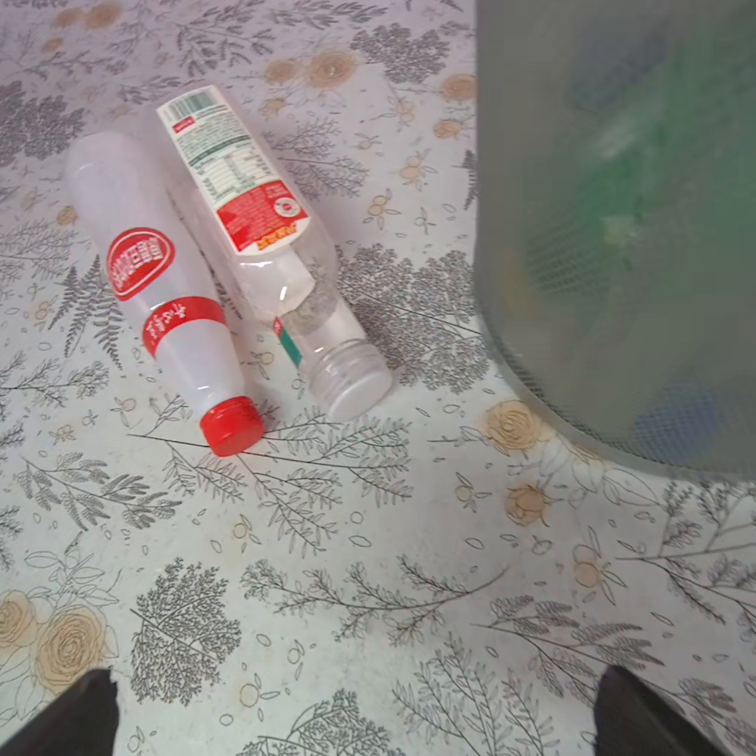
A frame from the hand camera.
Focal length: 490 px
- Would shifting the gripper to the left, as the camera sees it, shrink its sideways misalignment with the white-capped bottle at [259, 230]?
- Yes
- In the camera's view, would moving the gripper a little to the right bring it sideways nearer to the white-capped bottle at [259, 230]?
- No
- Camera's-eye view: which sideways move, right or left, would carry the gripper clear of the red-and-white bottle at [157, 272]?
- Right
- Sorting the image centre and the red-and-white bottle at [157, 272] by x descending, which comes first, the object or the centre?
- The centre
